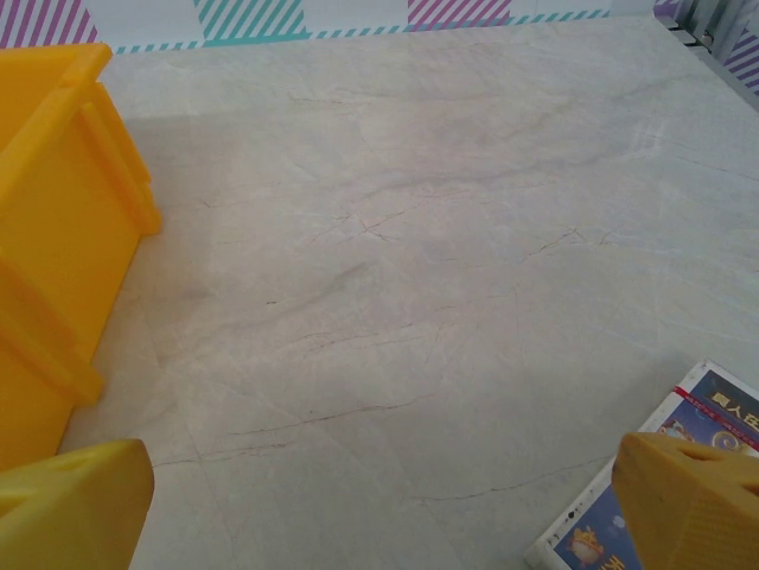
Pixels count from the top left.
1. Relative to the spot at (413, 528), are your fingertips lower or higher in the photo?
Higher.
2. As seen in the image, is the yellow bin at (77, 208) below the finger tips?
No.
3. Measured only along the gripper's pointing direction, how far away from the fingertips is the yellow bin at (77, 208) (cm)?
About 10.1 centimetres.
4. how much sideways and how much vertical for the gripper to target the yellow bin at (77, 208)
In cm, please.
Left 11.4 centimetres / up 2.2 centimetres.
